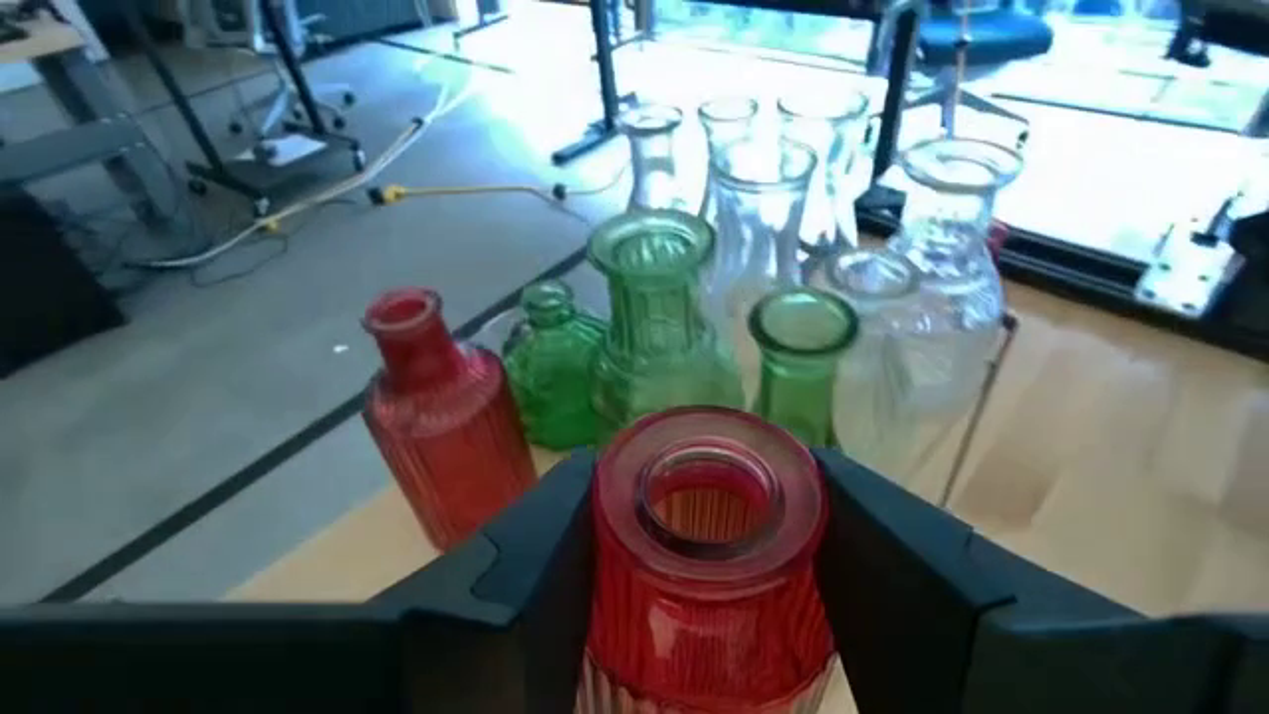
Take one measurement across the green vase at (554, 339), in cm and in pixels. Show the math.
Real size ≈ 8.5 cm
Endpoints: (545, 444), (560, 282)
Size in pixels = √((560 − 545)² + (444 − 282)²) = 163 px
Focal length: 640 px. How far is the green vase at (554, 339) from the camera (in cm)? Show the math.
Distance = focal length × real size ÷ size in pixels = 640 × 8.5 ÷ 163 = 33.4 cm
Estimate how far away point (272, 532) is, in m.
1.512
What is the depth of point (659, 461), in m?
0.099
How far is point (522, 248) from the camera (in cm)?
237.9
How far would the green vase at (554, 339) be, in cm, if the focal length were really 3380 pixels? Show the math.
Distance = focal length × real size ÷ size in pixels = 3380 × 8.5 ÷ 163 = 176.3 cm
